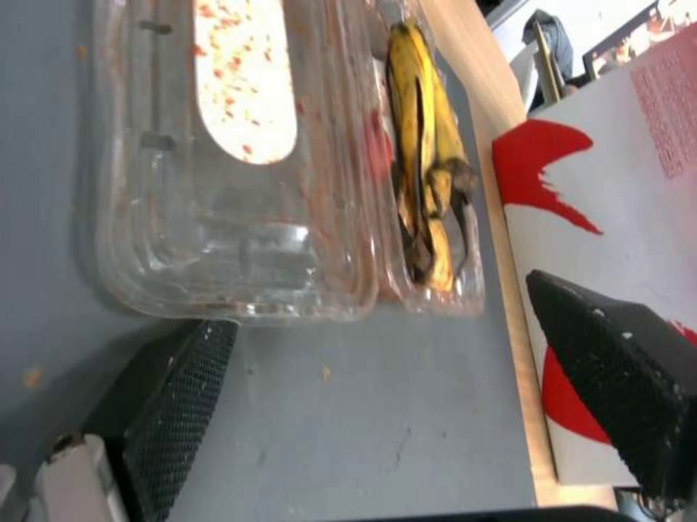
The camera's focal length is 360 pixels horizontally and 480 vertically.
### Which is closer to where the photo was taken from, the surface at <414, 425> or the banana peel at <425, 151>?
The surface at <414, 425>

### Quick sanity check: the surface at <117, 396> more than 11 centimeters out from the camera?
No

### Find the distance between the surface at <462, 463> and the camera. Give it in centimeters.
Around 21 centimeters

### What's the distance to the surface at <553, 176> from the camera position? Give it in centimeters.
Around 37 centimeters

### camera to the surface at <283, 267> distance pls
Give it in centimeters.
Around 14 centimeters

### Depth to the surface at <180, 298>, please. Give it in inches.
Around 4 inches

